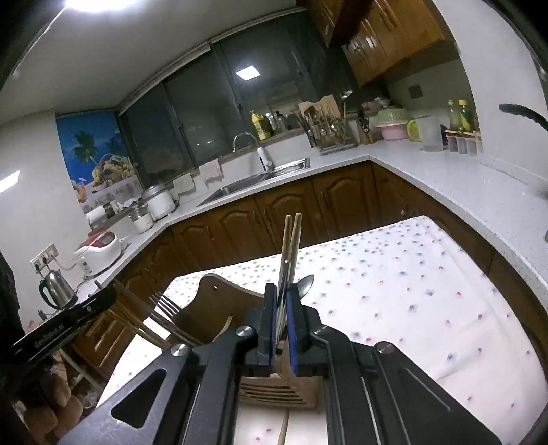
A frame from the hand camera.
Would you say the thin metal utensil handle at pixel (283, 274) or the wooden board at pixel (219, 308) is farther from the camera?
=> The wooden board.
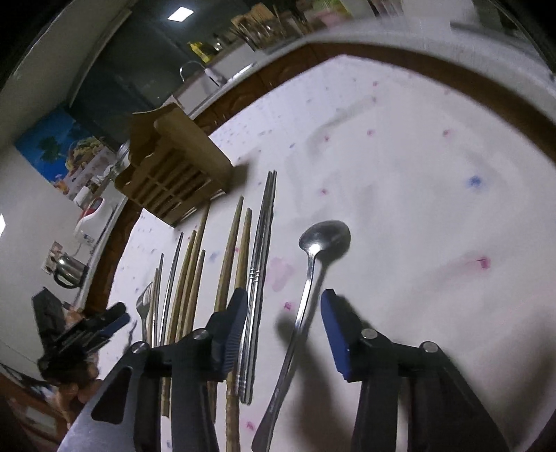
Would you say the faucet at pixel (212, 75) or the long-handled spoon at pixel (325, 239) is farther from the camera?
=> The faucet.
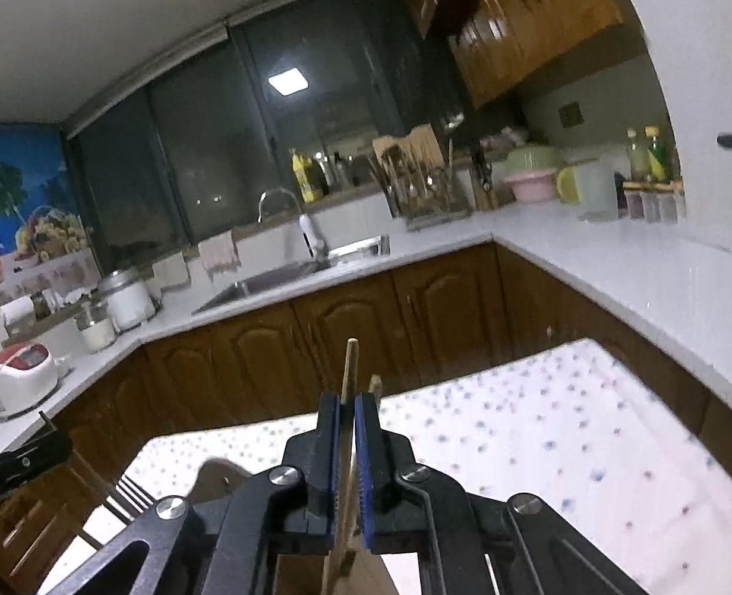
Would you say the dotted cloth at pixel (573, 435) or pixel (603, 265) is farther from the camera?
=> Pixel (603, 265).
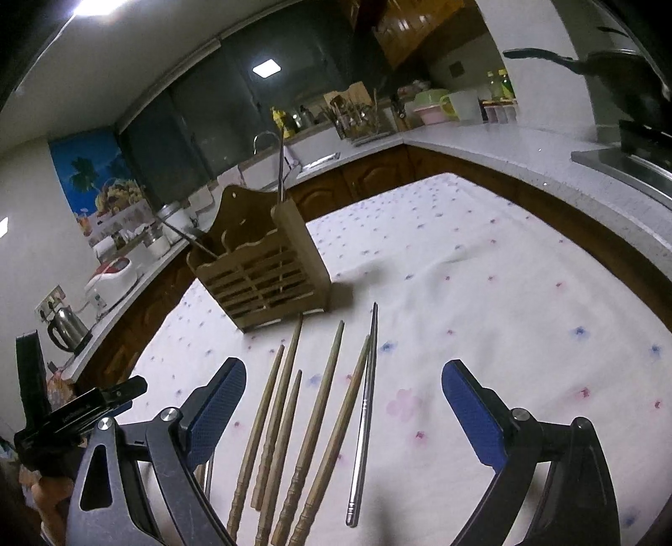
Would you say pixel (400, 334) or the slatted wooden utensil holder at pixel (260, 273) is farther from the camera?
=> The slatted wooden utensil holder at pixel (260, 273).
